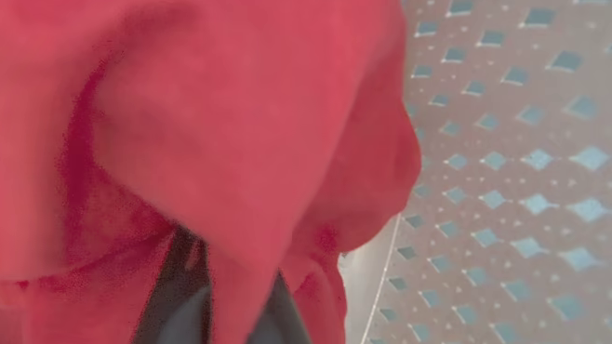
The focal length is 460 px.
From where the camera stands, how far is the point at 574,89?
0.373 ft

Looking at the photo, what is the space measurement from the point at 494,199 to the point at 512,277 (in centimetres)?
2.2

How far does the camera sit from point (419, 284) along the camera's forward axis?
158 millimetres

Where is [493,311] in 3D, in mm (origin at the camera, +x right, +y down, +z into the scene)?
(51, 38, 132)

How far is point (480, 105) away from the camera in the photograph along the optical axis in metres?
0.138

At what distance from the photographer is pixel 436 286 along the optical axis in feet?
0.496

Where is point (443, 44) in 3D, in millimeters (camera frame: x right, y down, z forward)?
(39, -37, 138)

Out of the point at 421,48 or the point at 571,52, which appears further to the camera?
the point at 421,48

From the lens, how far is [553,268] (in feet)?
0.395

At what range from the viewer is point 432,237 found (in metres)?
0.157

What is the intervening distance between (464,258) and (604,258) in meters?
0.040

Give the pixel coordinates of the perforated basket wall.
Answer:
[521, 183]

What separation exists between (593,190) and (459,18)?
0.054 metres

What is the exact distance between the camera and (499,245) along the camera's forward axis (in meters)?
0.135

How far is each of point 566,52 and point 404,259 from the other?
0.084m

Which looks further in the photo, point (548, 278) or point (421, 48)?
point (421, 48)

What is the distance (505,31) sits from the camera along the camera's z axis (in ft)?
0.398
